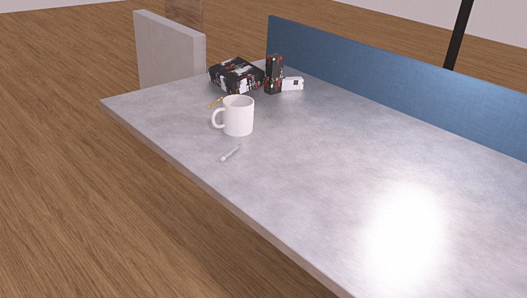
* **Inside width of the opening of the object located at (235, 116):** 8.0 cm
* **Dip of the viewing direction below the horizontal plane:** 31 degrees
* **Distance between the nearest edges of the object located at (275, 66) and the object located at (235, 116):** 22.8 cm
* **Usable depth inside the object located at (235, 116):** 8.2 cm
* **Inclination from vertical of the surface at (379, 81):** 0 degrees
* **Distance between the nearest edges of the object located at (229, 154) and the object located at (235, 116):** 4.8 cm
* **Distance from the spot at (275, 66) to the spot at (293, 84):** 11.4 cm
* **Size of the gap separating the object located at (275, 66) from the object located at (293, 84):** 0.8 cm
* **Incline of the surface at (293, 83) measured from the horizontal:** 88 degrees
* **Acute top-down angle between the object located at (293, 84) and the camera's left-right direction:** 15 degrees
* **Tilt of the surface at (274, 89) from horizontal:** 90 degrees
